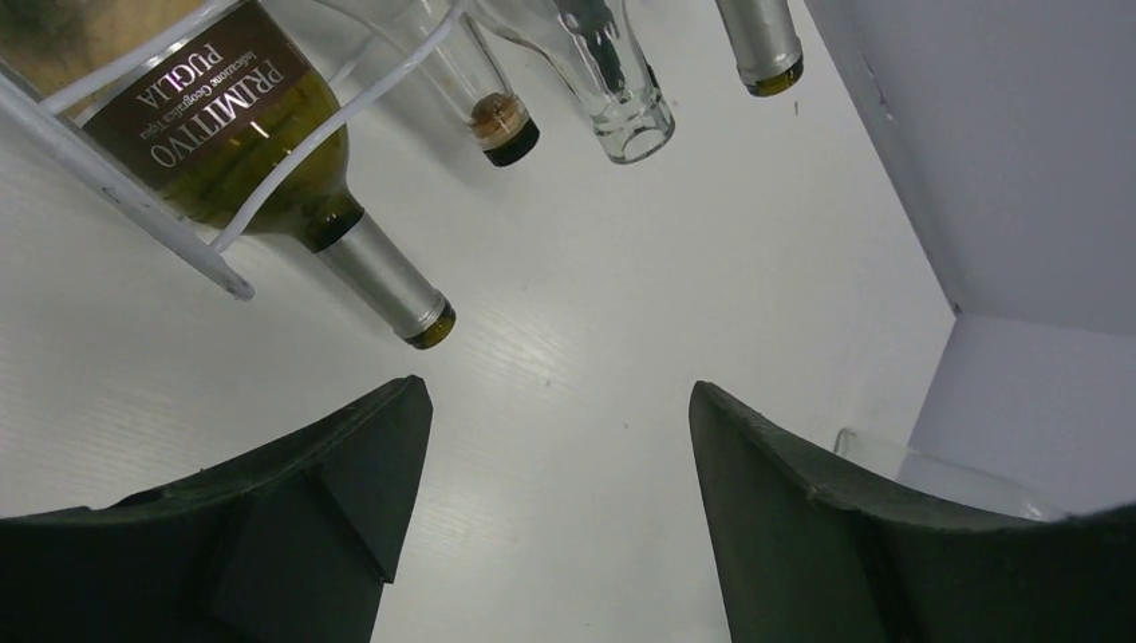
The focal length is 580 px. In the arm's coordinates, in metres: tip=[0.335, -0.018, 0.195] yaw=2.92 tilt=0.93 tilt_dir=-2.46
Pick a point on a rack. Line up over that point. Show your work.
Rack: pixel (52, 133)
Going straight down, the gripper lands at: (331, 299)
Error right in the image ≈ -0.092 m
Error up in the image ≈ 0.062 m
Image right, in the arm's axes = (cos(yaw), sin(yaw)) = (cos(2.92), sin(2.92)) = (-0.976, 0.220)
Image up, in the arm's axes = (-sin(yaw), cos(yaw)) = (-0.220, -0.976)
Move = error right × image right + error up × image up = -0.092 × (-0.976, 0.220) + 0.062 × (-0.220, -0.976) = (0.076, -0.081) m
Target = tip + move = (0.335, -0.018) + (0.076, -0.081) = (0.411, -0.099) m
Distance to move = √(0.076² + (-0.081)²) = 0.111 m
Already lined up (within 0.02 m)? 0.111 ≥ 0.02, so no
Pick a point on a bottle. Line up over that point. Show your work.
Bottle: pixel (202, 119)
Going straight down, the gripper lands at: (331, 299)
Error right in the image ≈ -0.057 m
Error up in the image ≈ 0.073 m
Image right, in the arm's axes = (cos(yaw), sin(yaw)) = (cos(2.92), sin(2.92)) = (-0.976, 0.220)
Image up, in the arm's axes = (-sin(yaw), cos(yaw)) = (-0.220, -0.976)
Move = error right × image right + error up × image up = -0.057 × (-0.976, 0.220) + 0.073 × (-0.220, -0.976) = (0.040, -0.084) m
Target = tip + move = (0.335, -0.018) + (0.040, -0.084) = (0.375, -0.102) m
Distance to move = √(0.040² + (-0.084)²) = 0.093 m
Already lined up (within 0.02 m)? 0.093 ≥ 0.02, so no
